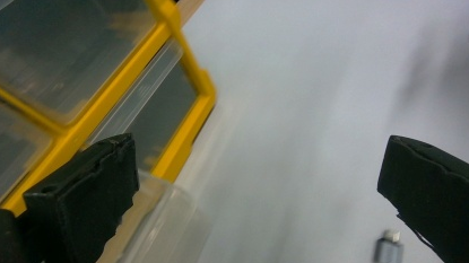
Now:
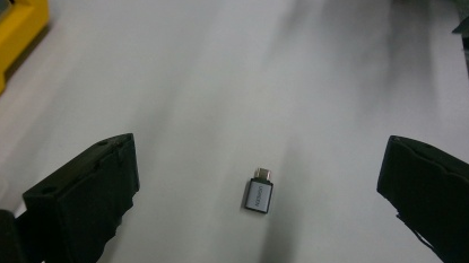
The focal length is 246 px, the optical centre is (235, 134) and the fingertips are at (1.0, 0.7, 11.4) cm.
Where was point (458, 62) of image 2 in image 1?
out of view
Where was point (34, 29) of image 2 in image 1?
[208, 111]
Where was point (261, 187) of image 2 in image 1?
[389, 248]
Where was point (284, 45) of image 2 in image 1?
[403, 112]
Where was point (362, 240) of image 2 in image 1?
out of view
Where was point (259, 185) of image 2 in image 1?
[387, 246]
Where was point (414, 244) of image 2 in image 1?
out of view
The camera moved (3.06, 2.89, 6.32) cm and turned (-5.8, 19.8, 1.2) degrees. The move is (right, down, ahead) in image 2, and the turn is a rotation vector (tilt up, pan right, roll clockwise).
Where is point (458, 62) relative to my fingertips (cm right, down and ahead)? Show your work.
In image 1: out of view, so can't triangulate
Estimated depth ~ 20.3 cm
Right of the camera ~ 18.6 cm
Down from the camera ~ -6.0 cm
Offset = (right, down, depth) - fingertips = (18.6, -6.0, 20.3) - (1.0, 0.7, 11.4) = (17.6, -6.7, 8.9) cm
Between the fingers? no
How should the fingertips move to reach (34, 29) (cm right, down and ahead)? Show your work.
In image 1: (208, 111)
Lens distortion: small
With the camera's turn undone = (208, 111) rotated by (5.8, -19.8, -1.2) degrees = (113, 83)
Shift in x = 113 - 34 = 79 px
Pixels from centre = 113 - 235 = -122 px
Depth = (focal length * move right - pixels from centre * move ahead) / shift = (246 * 3.06 - (-122) * 6.32) / 79 = (752.76 - (-771.04)) / 79 = 1523.8 / 79 = 19.3 cm
Right of the camera ~ -15.9 cm
Down from the camera ~ -8.3 cm
Offset = (right, down, depth) - fingertips = (-15.9, -8.3, 19.3) - (1.0, 0.7, 11.4) = (-16.9, -9.0, 7.9) cm
Between the fingers? no
